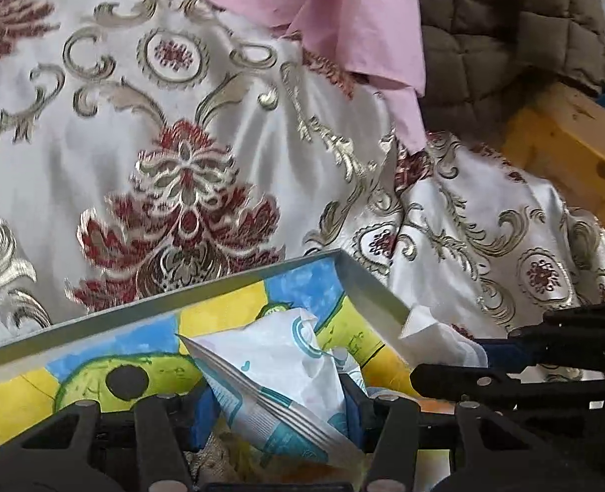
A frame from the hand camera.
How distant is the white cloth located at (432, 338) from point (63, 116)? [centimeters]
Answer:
Best guess: 27.2 cm.
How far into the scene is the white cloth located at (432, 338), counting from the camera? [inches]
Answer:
About 6.9 in from the camera.
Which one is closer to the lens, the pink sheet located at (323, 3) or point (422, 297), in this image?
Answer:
I'd say point (422, 297).
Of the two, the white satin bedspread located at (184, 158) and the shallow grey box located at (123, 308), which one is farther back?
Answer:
My answer is the white satin bedspread.
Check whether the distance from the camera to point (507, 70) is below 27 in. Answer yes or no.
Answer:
Yes.
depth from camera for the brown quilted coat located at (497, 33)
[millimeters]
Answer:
462 mm or so.
